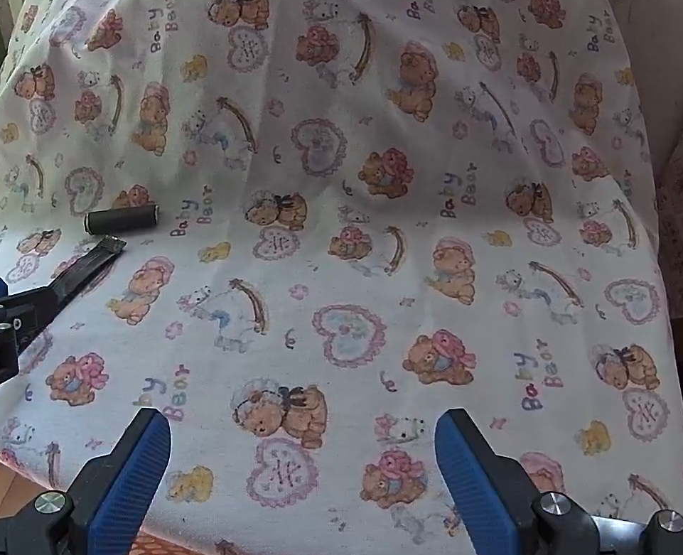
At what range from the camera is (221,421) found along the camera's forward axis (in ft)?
0.54

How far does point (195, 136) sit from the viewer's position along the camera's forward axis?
251 millimetres

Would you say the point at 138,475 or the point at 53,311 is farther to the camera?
the point at 53,311

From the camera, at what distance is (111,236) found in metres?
0.24

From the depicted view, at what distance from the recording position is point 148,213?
248mm

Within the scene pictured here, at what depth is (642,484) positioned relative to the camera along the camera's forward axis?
0.14 m

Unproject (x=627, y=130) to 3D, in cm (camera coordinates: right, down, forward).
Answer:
(22.5, -11.6, 27.4)

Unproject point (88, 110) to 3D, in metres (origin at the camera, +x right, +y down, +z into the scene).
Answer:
(-0.175, -0.121, 0.254)

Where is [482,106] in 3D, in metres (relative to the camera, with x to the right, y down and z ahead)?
(0.087, -0.104, 0.242)

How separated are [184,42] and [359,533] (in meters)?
0.27

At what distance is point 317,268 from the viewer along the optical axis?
0.23 m

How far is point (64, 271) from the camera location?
0.21 metres

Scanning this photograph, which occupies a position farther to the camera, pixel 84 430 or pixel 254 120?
pixel 254 120

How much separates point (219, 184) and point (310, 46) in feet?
0.34

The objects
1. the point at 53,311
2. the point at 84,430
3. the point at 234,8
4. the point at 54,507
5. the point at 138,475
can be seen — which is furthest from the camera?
the point at 234,8

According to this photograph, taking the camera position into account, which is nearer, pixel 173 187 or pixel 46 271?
pixel 46 271

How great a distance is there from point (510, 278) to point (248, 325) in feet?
0.46

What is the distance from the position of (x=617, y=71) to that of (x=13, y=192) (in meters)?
0.48

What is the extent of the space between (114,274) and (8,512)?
1.849ft

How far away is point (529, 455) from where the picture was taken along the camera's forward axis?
0.15 m

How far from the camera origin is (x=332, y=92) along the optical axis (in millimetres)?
238

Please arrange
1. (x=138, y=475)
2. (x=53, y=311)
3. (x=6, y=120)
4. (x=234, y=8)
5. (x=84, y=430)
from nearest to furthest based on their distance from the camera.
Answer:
1. (x=138, y=475)
2. (x=84, y=430)
3. (x=53, y=311)
4. (x=234, y=8)
5. (x=6, y=120)

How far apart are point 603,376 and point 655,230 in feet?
0.60
